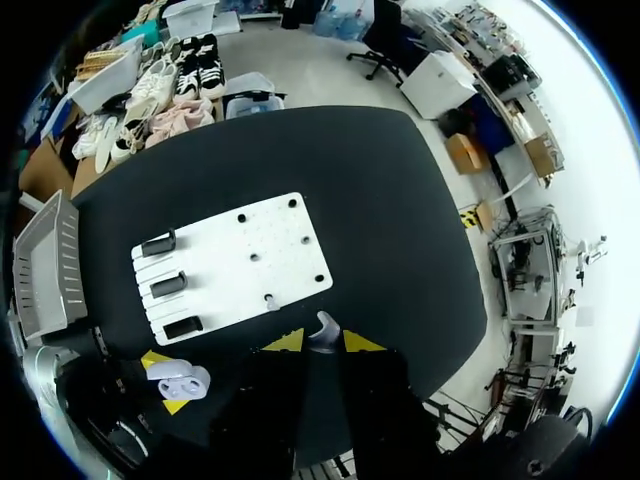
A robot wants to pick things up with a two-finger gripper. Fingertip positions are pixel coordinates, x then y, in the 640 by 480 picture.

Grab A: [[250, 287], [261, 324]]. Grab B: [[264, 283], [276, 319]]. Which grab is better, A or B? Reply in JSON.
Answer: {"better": "B", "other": "misses"}

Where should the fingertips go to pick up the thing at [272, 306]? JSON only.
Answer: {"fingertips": [[258, 306], [283, 297]]}

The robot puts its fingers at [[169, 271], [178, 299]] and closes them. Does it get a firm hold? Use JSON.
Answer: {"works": true}

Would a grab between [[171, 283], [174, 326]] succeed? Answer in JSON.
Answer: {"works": false, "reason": "finger_hits_object"}

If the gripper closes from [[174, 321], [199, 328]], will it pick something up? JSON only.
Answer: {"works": false, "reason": "too_narrow"}

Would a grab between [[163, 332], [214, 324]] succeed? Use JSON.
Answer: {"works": true}

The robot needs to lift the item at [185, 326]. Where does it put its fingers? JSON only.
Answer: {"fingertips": [[181, 311], [192, 338]]}

